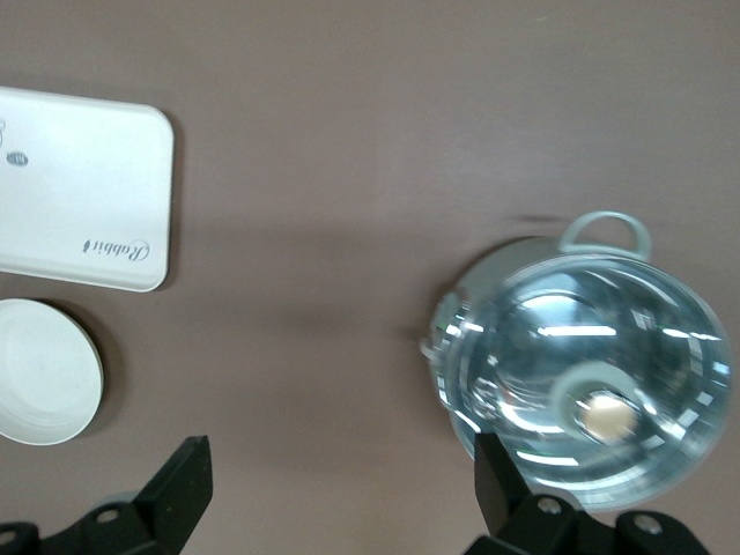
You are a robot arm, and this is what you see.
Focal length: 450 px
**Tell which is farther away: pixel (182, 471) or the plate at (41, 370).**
The plate at (41, 370)

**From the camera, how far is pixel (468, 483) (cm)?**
56.2cm

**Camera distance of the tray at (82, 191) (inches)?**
21.2in

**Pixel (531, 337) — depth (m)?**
0.482m

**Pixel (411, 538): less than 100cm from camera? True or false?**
True

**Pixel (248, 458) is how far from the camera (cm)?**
58.6cm

